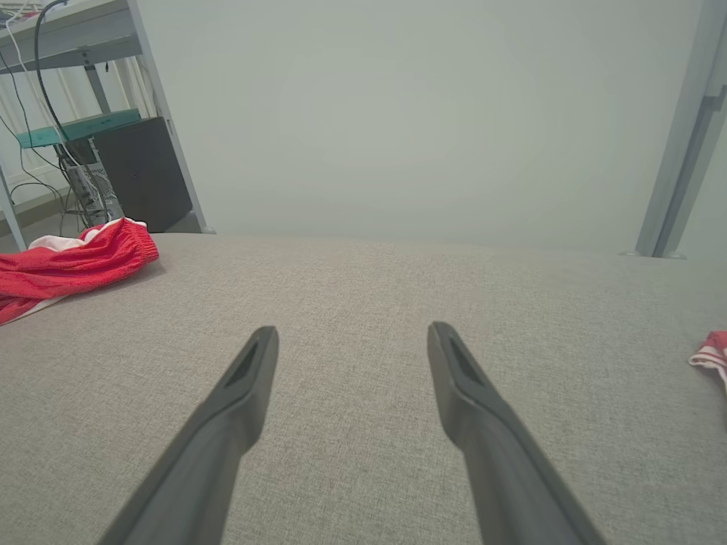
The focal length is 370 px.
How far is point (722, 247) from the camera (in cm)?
60.8
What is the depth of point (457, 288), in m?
0.35
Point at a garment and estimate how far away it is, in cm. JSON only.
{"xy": [23, 277], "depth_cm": 39.8}
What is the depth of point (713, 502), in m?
0.17
